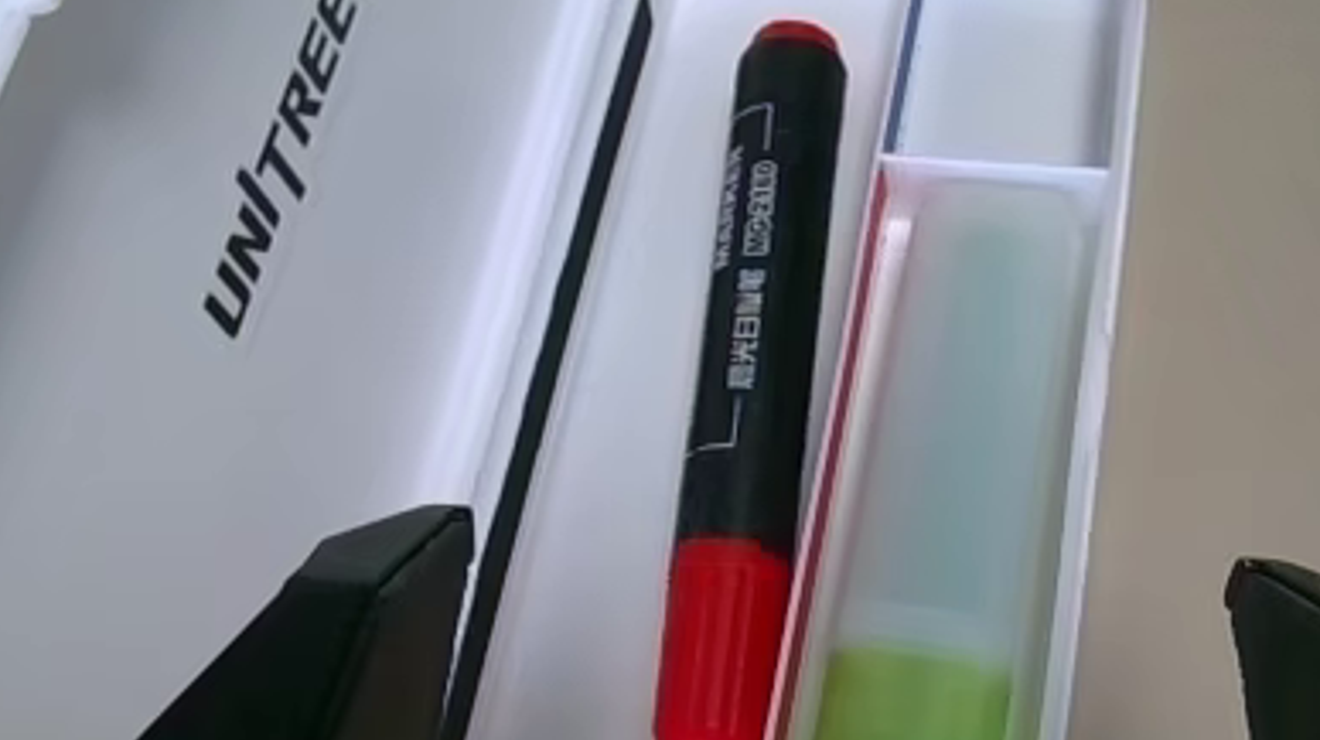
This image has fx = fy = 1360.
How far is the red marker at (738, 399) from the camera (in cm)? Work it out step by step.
Actual size: about 1.7 cm
Edge pixels: (696, 395), (808, 408)
Apparent size = sqrt((808 - 696)^2 + (408 - 395)^2) = 113 px
Depth = focal length * actual size / apparent size = 1360 * 1.7 / 113 = 20.5 cm
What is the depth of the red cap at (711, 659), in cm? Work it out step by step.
Actual size: about 1.6 cm
Edge pixels: (664, 654), (776, 667)
Apparent size = sqrt((776 - 664)^2 + (667 - 654)^2) = 113 px
Depth = focal length * actual size / apparent size = 1360 * 1.6 / 113 = 19.3 cm
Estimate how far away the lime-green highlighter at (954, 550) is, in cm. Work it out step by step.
Actual size: about 2.9 cm
Edge pixels: (849, 533), (1048, 567)
Apparent size = sqrt((1048 - 849)^2 + (567 - 533)^2) = 202 px
Depth = focal length * actual size / apparent size = 1360 * 2.9 / 202 = 19.5 cm
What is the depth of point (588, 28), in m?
0.227
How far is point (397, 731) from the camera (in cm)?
10.2
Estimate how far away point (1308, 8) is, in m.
0.224
